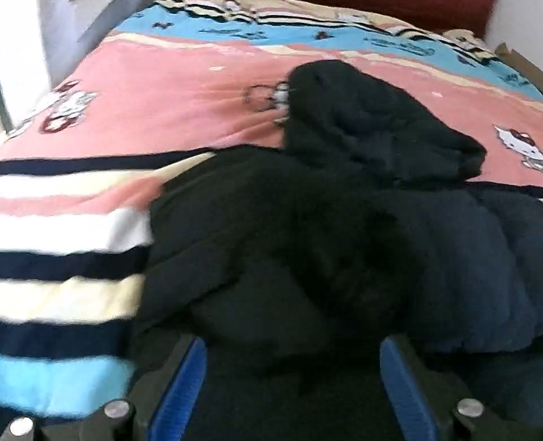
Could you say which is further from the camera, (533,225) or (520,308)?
(533,225)

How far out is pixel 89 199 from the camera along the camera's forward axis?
1.223ft

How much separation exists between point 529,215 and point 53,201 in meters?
0.558

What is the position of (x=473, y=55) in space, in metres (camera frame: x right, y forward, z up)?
(0.786, 1.109, 0.683)

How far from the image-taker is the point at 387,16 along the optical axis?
1217mm

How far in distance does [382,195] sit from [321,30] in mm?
915

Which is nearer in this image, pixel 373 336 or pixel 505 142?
pixel 373 336

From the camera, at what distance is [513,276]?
0.265 meters

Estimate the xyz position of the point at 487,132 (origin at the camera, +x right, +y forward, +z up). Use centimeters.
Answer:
(49.3, 67.7, 21.6)

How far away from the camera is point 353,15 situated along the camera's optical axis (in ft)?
4.012

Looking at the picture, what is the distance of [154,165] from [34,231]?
0.171m

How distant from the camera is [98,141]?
457mm

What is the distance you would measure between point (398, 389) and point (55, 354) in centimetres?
28.1

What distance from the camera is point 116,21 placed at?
109.8 cm

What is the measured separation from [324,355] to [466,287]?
131 millimetres

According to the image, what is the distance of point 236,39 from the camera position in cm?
87.0

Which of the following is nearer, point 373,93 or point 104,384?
point 104,384

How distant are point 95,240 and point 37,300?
90 mm

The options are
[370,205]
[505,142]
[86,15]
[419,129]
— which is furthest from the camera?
[86,15]

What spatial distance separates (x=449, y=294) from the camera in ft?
0.803

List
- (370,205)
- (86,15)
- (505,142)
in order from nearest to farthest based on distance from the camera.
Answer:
(370,205) → (505,142) → (86,15)

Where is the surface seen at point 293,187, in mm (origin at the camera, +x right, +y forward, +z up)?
(18, 298, 29)

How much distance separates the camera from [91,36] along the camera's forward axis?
1.094 metres
